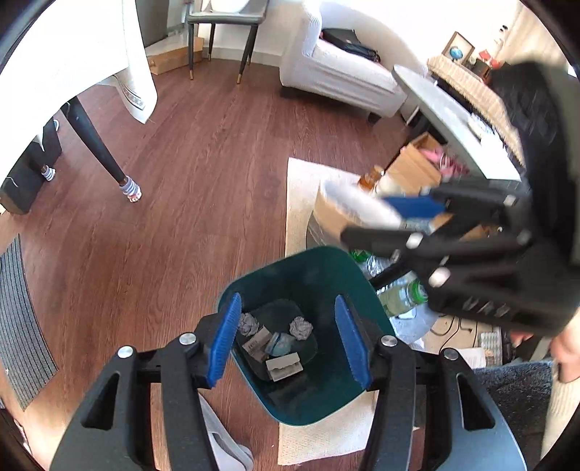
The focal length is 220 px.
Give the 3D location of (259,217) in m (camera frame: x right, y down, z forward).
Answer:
(-0.088, -0.070, 0.668)

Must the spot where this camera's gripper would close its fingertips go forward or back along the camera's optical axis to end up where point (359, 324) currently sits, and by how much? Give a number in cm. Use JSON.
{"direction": "back", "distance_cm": 4.3}

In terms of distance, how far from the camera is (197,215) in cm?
61.7

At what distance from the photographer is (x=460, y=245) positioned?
0.077m

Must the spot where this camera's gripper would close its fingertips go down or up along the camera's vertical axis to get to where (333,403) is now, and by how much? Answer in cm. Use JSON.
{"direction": "down", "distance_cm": 19.5}

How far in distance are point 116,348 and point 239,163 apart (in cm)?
70.3

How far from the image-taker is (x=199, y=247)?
576mm

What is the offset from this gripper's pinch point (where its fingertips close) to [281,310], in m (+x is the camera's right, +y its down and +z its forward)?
(-0.017, 0.143, 0.417)

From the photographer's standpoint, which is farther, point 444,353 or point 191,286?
point 191,286

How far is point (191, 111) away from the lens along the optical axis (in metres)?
0.830

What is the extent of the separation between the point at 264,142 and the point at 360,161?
1.460 feet

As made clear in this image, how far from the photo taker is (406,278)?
406 mm

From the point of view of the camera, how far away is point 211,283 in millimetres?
544

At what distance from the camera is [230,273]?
569 mm

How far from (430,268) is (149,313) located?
0.584 m

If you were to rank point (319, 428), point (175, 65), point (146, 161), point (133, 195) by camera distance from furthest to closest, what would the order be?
point (175, 65) → point (146, 161) → point (133, 195) → point (319, 428)

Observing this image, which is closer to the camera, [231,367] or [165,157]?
[231,367]

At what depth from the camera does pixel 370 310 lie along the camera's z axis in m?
0.332

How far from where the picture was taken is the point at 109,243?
19.59 inches

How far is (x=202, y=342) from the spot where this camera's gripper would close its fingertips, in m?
0.063

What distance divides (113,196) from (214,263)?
0.433 m

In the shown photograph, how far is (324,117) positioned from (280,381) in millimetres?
1176

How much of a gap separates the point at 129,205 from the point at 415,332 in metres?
0.902

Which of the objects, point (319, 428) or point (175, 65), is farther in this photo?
point (175, 65)

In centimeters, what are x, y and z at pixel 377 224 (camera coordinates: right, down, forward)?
(5.1, -0.9, 11.9)

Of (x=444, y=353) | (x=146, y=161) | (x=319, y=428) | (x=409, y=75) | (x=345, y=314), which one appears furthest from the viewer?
(x=146, y=161)

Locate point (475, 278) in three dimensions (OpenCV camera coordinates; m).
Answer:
(0.072, 0.015, 0.063)
